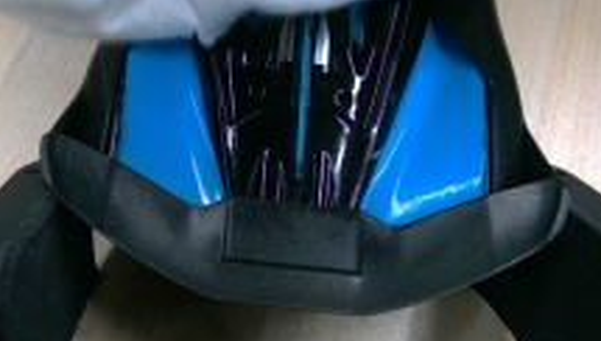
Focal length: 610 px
viewer distance to pixel <571, 325>:
3.0 in
front-most of pixel <6, 82>, pixel <79, 141>:
Pixel <79, 141>
farther item, pixel <107, 317> vs pixel <104, 124>:
Pixel <107, 317>
pixel <484, 110> distance to camera:
3.1 in
distance from pixel <429, 208> to pixel <571, 325>:
0.9 in
pixel <429, 208> range from camera:
2.8 in
